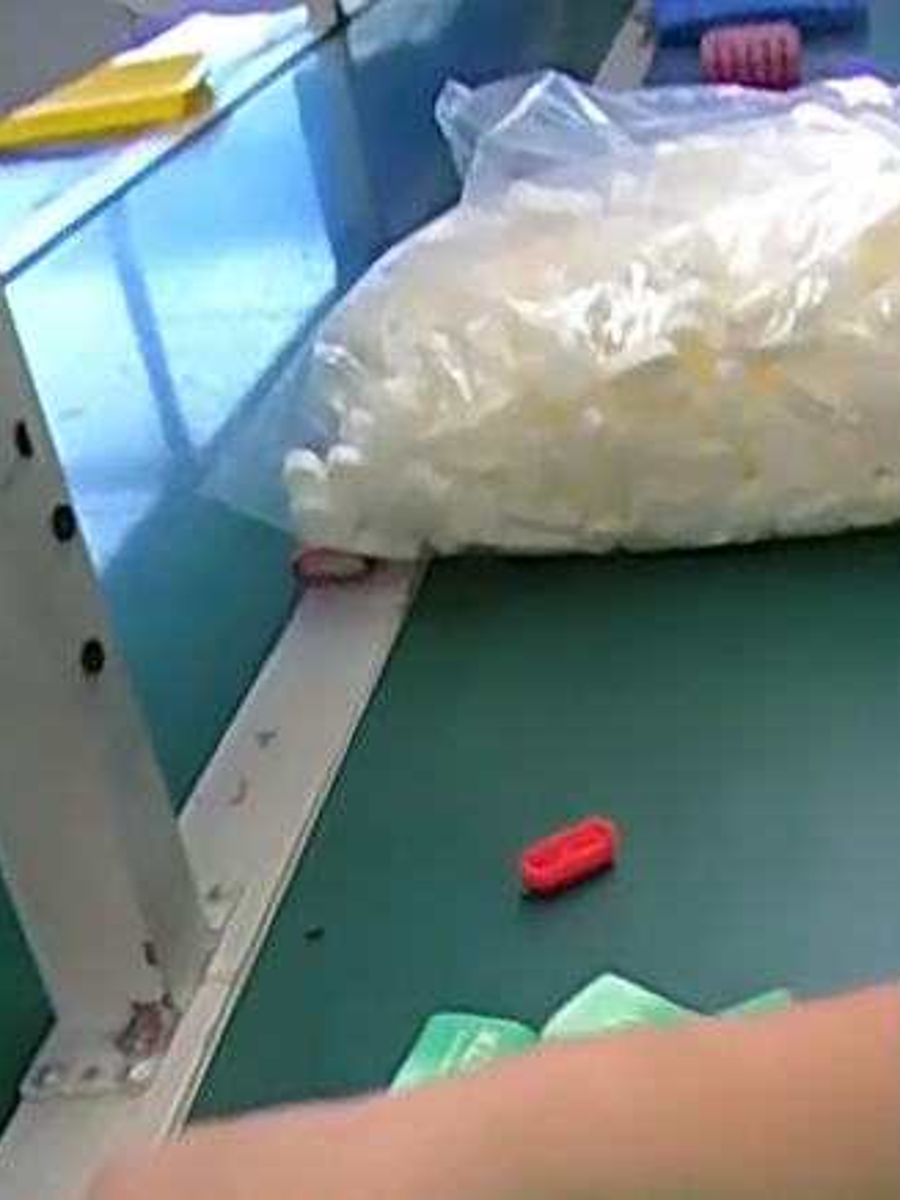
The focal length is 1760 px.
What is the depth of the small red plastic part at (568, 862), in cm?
58.7
